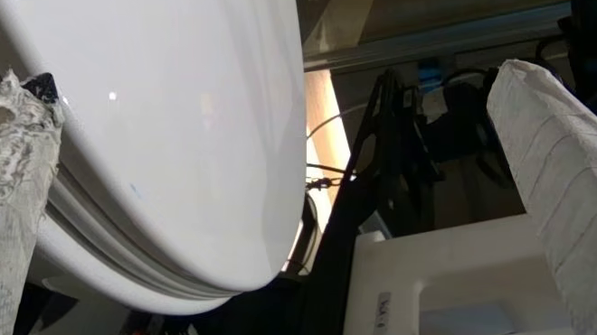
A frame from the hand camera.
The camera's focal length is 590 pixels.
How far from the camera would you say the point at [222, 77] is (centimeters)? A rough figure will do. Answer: 33 centimeters, roughly.
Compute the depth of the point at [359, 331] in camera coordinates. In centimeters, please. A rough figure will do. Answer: Approximately 50 centimeters.
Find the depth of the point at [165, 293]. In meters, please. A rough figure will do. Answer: Approximately 0.28 meters.
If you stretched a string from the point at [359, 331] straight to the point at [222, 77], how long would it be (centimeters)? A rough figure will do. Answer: Estimated: 26 centimeters.
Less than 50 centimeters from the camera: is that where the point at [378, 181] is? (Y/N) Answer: N
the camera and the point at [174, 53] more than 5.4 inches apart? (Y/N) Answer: Y
